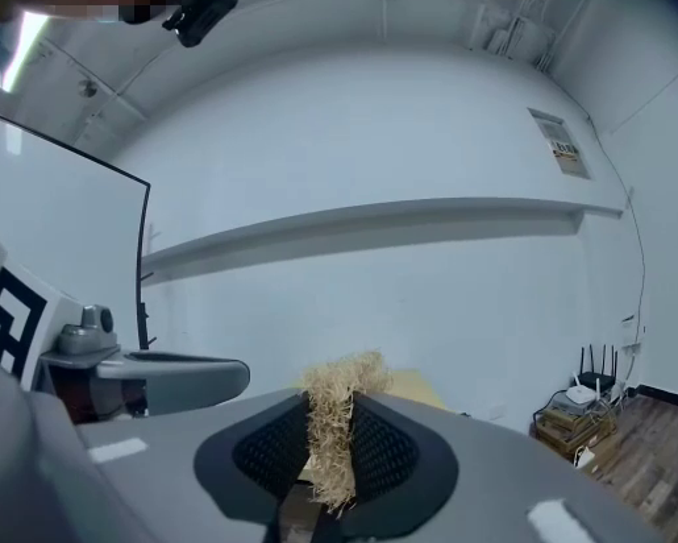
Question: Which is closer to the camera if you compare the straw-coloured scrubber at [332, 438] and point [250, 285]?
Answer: The straw-coloured scrubber at [332, 438]

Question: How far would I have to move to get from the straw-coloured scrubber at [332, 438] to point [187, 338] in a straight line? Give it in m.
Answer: About 1.301 metres

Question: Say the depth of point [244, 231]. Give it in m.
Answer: About 0.910 metres

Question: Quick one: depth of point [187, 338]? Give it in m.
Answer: About 0.969 metres

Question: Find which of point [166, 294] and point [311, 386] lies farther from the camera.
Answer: Point [166, 294]

